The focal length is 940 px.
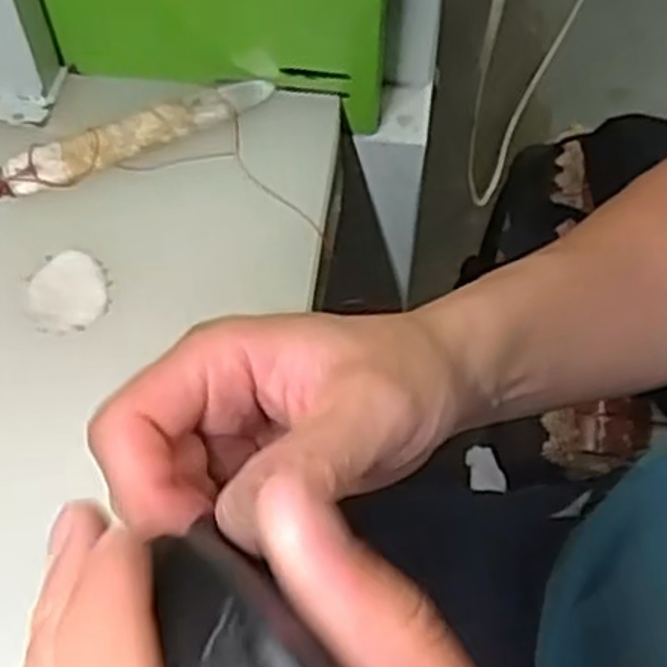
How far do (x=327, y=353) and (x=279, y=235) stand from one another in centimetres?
24.4

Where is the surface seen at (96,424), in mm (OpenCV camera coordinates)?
(-70, 27, 277)

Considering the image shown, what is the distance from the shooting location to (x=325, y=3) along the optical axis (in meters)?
0.523

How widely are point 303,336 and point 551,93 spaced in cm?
141.3

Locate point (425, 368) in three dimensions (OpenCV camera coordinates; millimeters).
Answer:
(29, 11, 301)

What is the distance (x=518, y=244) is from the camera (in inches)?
32.20

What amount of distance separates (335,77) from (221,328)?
310 millimetres

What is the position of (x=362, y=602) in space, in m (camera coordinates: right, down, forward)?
(0.005, 0.048, 0.166)

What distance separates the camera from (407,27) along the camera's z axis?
0.593 metres

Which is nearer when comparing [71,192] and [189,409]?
[189,409]

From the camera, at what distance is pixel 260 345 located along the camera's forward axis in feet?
0.972

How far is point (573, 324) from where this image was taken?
1.207ft

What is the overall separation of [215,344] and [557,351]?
0.477ft

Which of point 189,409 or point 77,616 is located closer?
point 77,616

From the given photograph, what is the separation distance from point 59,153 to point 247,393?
294 millimetres

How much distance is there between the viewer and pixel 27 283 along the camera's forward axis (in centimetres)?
50.3

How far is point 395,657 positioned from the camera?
6.57 inches

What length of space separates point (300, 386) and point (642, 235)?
184 millimetres

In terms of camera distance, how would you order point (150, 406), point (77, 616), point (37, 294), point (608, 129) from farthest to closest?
point (608, 129) > point (37, 294) > point (150, 406) > point (77, 616)

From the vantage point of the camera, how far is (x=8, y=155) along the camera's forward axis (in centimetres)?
54.5

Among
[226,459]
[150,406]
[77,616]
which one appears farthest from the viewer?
[226,459]

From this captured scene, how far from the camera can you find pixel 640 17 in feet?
5.885

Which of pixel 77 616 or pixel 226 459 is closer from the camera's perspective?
pixel 77 616
